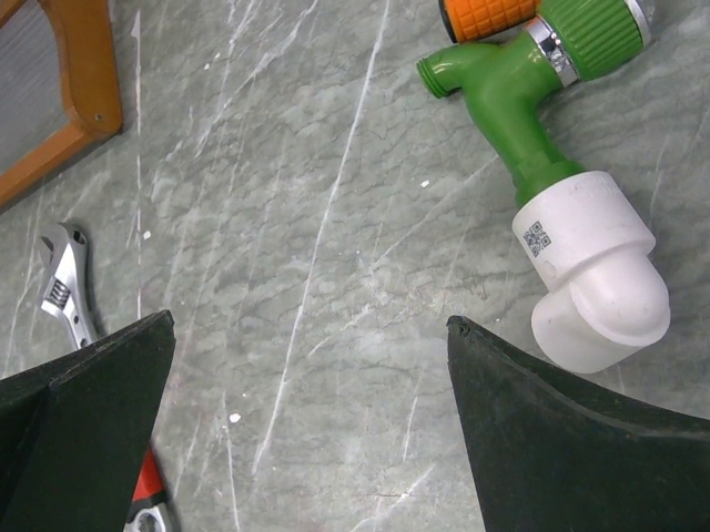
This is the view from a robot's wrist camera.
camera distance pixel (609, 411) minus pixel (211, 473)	-209 mm.
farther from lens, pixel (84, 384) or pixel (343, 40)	Pixel (343, 40).
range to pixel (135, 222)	336 mm.
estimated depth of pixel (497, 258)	219 mm.
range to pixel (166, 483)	302 mm.
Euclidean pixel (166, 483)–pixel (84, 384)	248 mm.
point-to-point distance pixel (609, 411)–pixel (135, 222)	330 mm.
